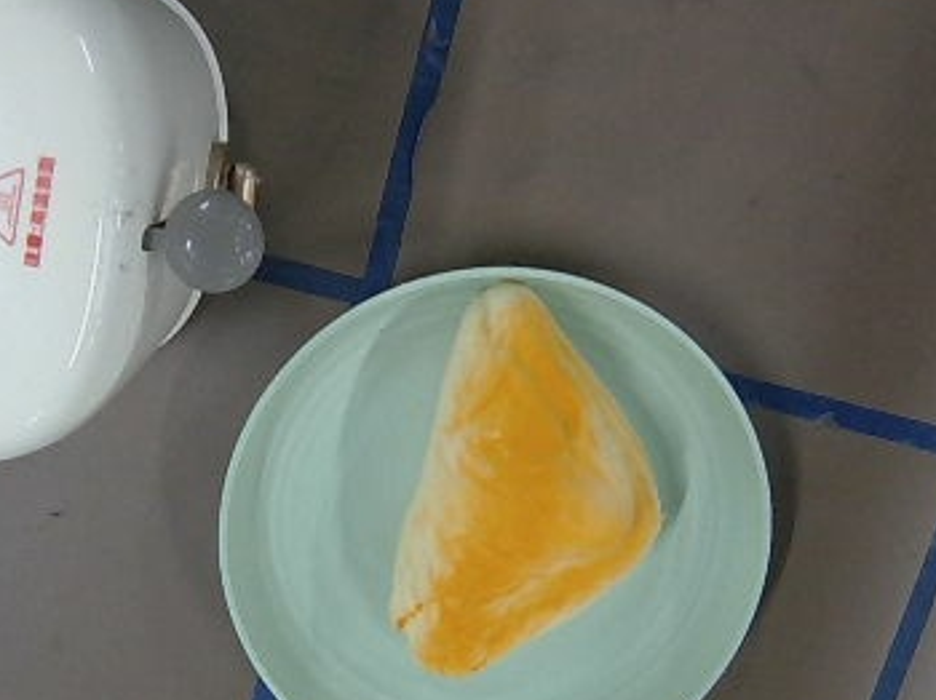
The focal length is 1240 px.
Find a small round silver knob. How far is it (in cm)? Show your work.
Position in the image: (209, 239)
Edges: (175, 207), (252, 274)
Size in pixels = √((252 - 175)² + (274 - 207)²) = 102 px
Actual size ≈ 2.4 cm
Depth = focal length × actual size / size in pixels = 1240 × 2.4 / 102 = 29.2 cm
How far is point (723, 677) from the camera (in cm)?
48.5
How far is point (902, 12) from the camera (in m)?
0.43
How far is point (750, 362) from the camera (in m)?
0.46
